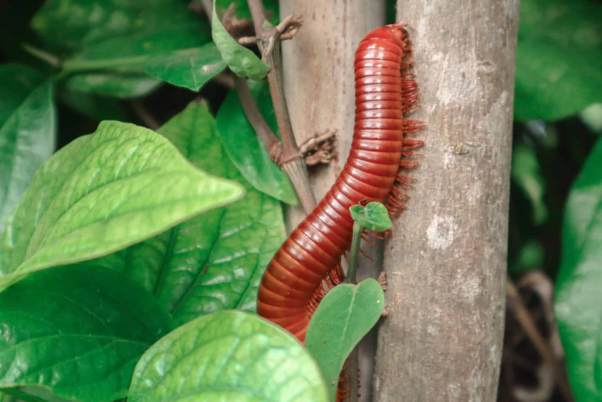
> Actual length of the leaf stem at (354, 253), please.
1.6 cm
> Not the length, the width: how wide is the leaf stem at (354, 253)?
0.2 cm
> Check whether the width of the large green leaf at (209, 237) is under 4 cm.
no
